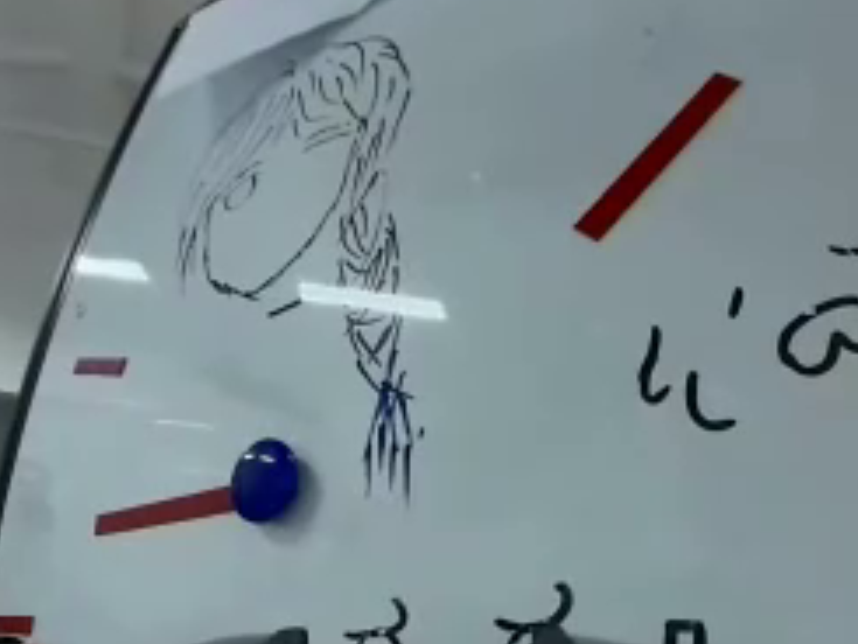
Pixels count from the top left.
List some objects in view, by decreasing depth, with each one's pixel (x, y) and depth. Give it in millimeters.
red magnetic strip: [215, 502], 191 mm
blue round magnet: [267, 477], 169 mm
red magnetic strip: [709, 99], 156 mm

